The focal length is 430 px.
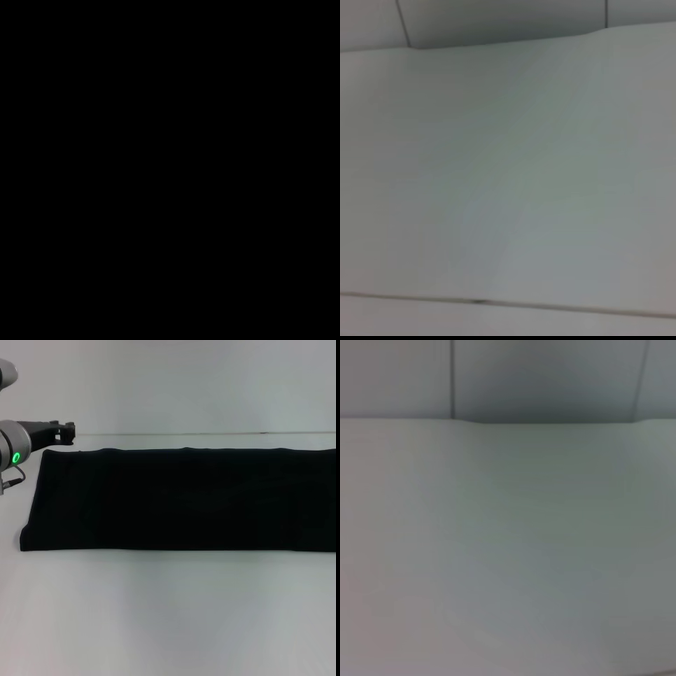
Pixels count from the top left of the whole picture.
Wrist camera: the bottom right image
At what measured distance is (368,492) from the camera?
51.2cm

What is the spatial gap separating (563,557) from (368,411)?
1.459 ft

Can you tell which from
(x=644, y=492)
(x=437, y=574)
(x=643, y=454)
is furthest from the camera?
(x=643, y=454)

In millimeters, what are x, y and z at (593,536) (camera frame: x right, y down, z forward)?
(93, 31, 462)

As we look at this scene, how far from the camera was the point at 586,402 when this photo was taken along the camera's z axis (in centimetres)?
79.5

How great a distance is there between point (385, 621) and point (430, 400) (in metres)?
0.464

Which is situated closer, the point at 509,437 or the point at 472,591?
the point at 472,591

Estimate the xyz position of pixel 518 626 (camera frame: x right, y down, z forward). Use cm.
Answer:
(0.8, 9.5, 34.2)

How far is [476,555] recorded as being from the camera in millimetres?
419

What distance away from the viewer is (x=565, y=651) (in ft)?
1.057

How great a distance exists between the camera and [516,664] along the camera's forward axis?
12.19 inches

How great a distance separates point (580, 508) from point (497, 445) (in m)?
0.211

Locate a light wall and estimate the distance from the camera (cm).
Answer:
[541,378], 75.0 cm

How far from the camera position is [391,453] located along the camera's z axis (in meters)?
0.613

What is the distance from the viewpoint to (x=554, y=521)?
48.6 cm

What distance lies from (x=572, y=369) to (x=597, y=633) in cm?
54.5

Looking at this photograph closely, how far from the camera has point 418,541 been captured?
0.433 m

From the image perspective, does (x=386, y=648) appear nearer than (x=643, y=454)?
Yes
